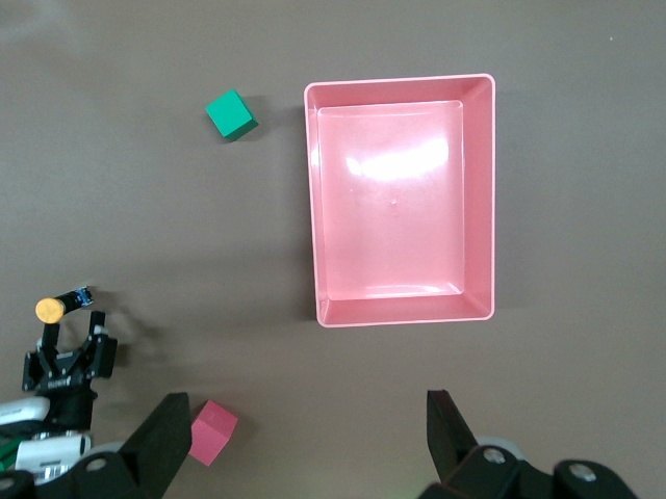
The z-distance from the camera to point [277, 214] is 24.6in.
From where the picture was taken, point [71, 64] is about 23.4in away.
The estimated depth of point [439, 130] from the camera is 23.7in.
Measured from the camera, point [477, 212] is 22.7in away.
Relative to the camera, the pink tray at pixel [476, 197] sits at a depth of 22.8in.
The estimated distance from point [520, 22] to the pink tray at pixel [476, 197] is 10.3in.
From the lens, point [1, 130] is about 24.0in away.
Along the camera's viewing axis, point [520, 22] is 22.7in out.
